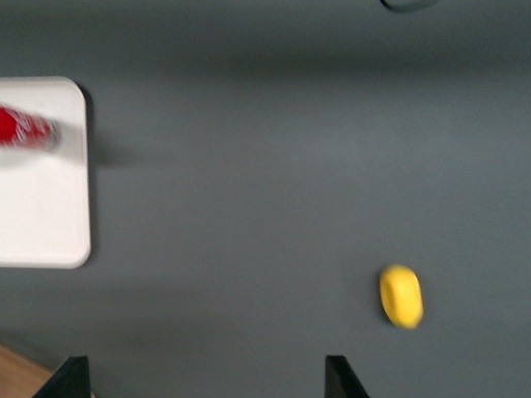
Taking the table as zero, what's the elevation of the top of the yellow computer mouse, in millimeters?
48 millimetres
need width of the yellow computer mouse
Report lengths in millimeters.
50 millimetres
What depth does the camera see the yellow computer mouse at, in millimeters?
528 millimetres
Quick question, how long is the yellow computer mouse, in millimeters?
90 millimetres
